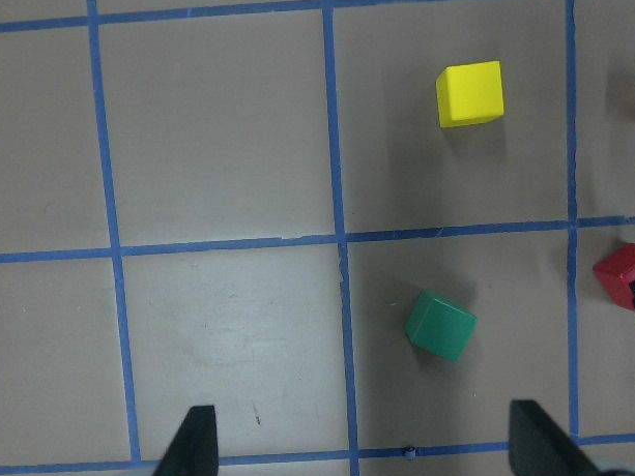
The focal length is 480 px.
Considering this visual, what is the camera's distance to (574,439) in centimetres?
51.9

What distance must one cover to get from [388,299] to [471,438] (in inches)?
7.05

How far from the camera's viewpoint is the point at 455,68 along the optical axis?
1.440 ft

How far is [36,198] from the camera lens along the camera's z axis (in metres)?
0.51

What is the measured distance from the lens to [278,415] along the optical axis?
523 millimetres

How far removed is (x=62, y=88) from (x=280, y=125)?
0.23m

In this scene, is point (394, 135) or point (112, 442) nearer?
point (394, 135)

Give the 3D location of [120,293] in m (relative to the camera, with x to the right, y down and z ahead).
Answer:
(-0.210, 0.059, 0.515)

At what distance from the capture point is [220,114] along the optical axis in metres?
0.50

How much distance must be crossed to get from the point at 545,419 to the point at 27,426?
57.7 centimetres

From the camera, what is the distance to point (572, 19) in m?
0.48

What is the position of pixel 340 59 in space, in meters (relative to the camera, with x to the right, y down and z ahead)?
(0.023, -0.182, 0.489)

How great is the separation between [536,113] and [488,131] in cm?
5.2

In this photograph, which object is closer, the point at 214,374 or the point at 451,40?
the point at 451,40

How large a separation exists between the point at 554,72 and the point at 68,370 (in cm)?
60.1

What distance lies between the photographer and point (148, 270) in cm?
51.3

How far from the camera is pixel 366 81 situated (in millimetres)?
491

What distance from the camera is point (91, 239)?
0.51 metres

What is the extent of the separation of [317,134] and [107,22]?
0.24m

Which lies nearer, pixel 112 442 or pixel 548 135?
pixel 548 135

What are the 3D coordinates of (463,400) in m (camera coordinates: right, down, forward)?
(0.158, 0.177, 0.518)
